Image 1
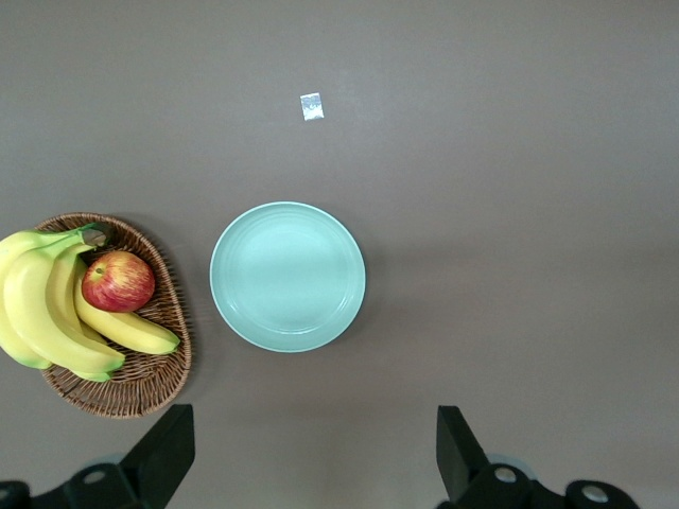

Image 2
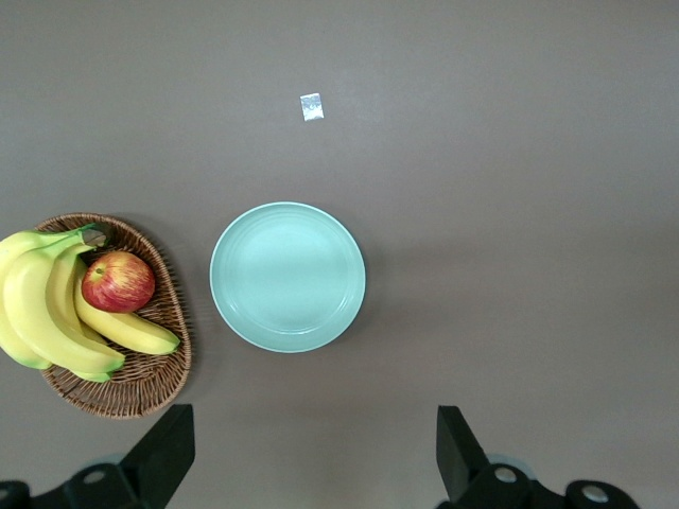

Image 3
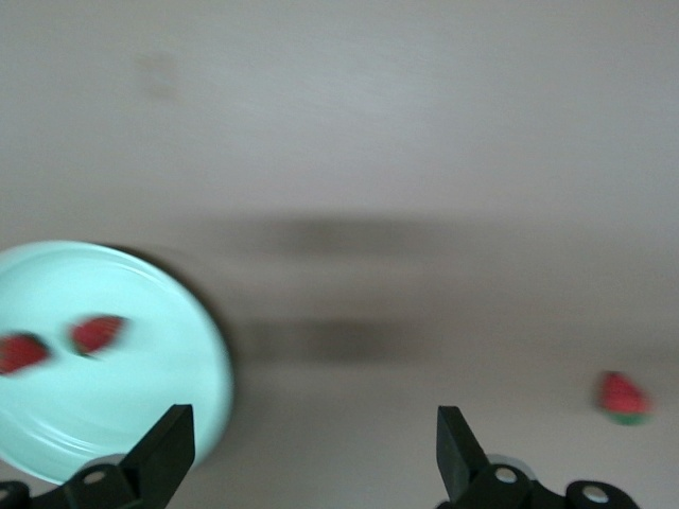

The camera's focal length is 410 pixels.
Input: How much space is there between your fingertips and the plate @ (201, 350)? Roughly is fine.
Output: 17 cm
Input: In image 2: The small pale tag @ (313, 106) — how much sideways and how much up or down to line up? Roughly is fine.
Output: 3 cm left, then 22 cm up
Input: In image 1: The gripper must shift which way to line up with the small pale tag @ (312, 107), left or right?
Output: Left
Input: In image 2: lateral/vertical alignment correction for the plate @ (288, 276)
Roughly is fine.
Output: 6 cm left, then 1 cm up
